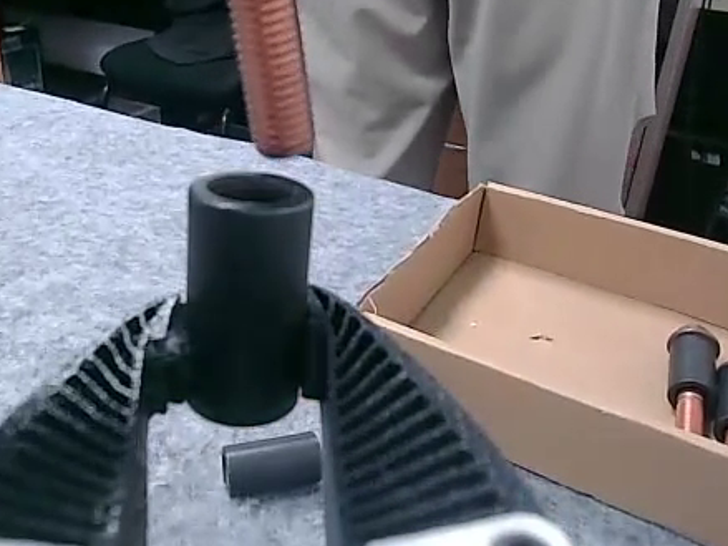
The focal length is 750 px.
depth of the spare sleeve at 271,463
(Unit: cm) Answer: 26.0 centimeters.
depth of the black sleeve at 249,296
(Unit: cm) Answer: 12.0 centimeters.
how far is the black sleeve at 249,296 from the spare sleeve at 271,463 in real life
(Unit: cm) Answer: 15.8 centimeters or so.
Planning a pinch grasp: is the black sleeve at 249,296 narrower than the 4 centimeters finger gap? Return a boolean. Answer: true
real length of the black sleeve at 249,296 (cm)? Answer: 4.2 centimeters or so.
